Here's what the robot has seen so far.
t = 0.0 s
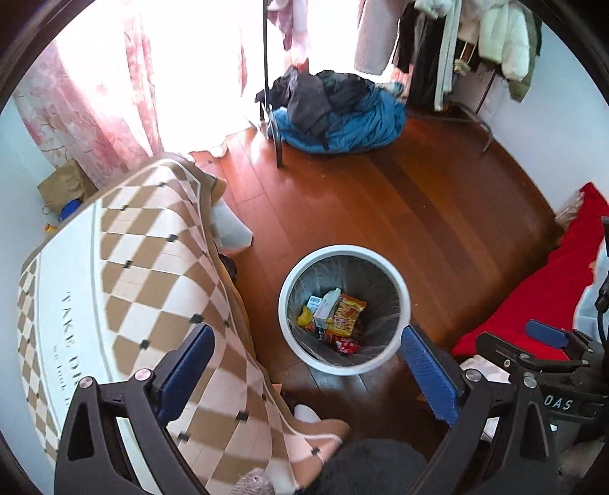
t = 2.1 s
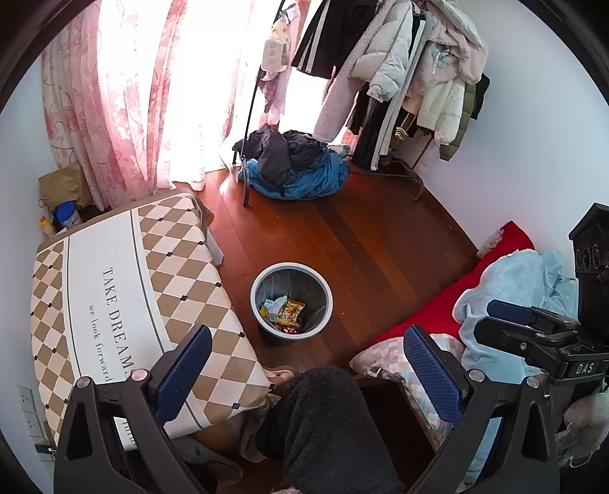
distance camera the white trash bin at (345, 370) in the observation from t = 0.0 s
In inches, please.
14.2in
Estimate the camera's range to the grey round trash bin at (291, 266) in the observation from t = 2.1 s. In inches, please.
29.0in
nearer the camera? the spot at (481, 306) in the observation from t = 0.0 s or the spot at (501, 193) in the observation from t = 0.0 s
the spot at (481, 306) in the observation from t = 0.0 s
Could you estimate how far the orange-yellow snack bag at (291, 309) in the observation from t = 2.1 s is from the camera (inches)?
32.0in
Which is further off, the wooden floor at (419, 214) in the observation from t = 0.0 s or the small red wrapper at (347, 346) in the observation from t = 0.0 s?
the wooden floor
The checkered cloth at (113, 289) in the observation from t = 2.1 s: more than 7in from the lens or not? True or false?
true
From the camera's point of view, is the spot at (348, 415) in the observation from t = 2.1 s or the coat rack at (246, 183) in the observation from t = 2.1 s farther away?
the coat rack at (246, 183) in the observation from t = 2.1 s
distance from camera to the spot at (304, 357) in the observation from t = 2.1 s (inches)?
33.0in
